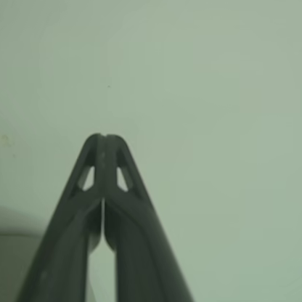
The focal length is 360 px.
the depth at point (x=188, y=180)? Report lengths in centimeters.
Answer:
73 cm from the camera.
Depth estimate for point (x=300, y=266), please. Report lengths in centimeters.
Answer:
Approximately 89 cm.
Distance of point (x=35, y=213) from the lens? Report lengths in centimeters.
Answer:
Around 78 cm.
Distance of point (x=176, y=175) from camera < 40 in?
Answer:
yes
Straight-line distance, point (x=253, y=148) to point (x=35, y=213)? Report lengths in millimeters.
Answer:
Straight line: 483 mm.
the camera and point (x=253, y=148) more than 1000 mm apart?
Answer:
no
